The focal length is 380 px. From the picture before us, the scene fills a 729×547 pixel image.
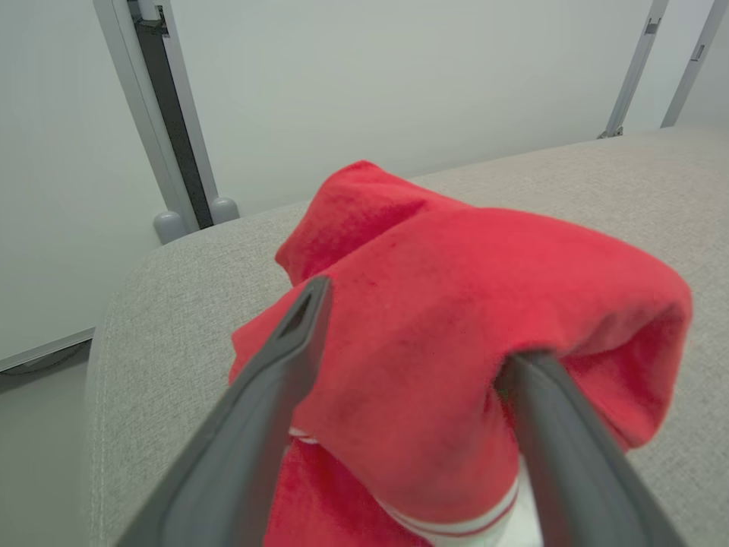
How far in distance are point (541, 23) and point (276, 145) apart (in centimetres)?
56.3

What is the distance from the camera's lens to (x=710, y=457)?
0.155 metres

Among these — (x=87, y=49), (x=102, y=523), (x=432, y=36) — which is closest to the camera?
(x=102, y=523)

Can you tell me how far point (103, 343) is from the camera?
0.274m

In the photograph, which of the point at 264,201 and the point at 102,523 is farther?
the point at 264,201

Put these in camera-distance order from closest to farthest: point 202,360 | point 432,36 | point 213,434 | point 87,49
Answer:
point 213,434
point 202,360
point 87,49
point 432,36

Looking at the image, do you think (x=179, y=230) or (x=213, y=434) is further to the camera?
(x=179, y=230)

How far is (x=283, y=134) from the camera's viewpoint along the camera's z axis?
60.0 cm

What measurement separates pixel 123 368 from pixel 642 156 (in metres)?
0.602

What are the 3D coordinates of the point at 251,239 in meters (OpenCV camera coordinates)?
(-0.094, -0.029, 0.324)

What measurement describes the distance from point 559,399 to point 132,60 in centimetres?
57.8

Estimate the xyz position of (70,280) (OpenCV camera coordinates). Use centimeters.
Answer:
(-42.1, 1.0, 57.0)

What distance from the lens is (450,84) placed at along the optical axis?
2.197ft

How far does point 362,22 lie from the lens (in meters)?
0.543

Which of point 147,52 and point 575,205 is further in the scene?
point 147,52

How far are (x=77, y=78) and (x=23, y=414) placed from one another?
50.3cm

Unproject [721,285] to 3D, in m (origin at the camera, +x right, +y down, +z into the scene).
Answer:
(0.267, 0.009, 0.241)

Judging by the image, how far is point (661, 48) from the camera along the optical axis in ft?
2.636

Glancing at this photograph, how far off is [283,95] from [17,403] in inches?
24.93

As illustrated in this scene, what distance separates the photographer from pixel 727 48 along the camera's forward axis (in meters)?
0.679

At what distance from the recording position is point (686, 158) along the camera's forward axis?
44.7 cm

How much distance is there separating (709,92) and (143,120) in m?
1.126

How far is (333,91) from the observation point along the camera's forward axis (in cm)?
58.9
